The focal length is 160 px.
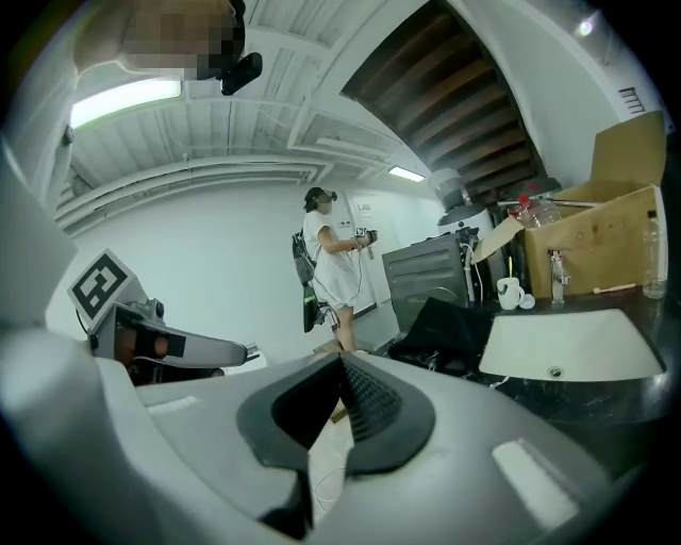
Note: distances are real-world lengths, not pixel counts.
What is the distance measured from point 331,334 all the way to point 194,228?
2189 mm

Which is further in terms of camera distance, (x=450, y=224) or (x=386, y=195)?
(x=386, y=195)

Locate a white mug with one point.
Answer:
[509,292]

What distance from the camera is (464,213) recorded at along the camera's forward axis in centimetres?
122.6

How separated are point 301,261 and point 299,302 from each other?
0.837 metres

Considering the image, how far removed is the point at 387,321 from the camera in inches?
103.87

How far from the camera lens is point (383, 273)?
2.848 metres

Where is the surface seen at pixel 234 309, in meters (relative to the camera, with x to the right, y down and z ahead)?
(-1.164, 0.421, 1.583)

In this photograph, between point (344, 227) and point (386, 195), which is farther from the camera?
point (386, 195)

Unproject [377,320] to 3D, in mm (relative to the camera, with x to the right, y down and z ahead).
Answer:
(616, 812, 2535)

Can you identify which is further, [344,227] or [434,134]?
[344,227]

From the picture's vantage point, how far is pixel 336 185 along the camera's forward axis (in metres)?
2.617

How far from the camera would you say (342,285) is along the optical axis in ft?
4.118

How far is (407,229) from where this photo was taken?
3.439 m

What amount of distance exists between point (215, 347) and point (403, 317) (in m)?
1.110

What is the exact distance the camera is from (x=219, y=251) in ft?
5.161

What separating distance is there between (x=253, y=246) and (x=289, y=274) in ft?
1.824

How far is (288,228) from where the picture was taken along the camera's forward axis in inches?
80.69
